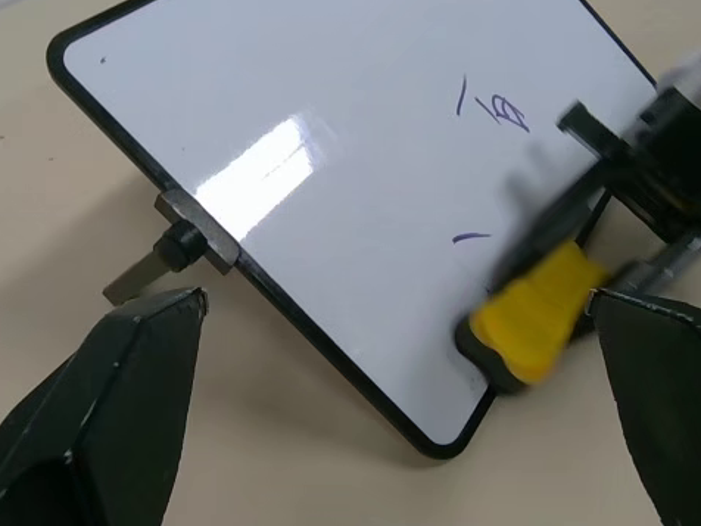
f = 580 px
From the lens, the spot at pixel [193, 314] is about 96 mm away.
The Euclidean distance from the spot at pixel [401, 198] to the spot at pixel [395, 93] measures 50 mm.
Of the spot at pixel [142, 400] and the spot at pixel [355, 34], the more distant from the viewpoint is the spot at pixel [355, 34].
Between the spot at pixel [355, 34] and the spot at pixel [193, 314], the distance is 192 mm.
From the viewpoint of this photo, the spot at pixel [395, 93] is 253 mm away.
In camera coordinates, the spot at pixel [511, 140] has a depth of 277 mm.
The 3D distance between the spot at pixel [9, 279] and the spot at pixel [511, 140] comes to 255 mm.
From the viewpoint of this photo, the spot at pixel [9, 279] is 283 mm away.
